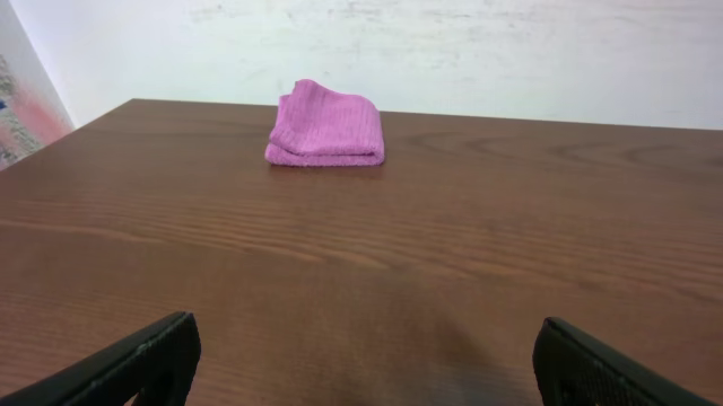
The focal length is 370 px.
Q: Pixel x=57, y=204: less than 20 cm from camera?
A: no
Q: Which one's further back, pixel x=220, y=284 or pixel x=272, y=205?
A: pixel x=272, y=205
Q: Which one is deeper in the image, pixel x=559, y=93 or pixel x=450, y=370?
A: pixel x=559, y=93
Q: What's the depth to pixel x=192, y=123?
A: 59.4 cm
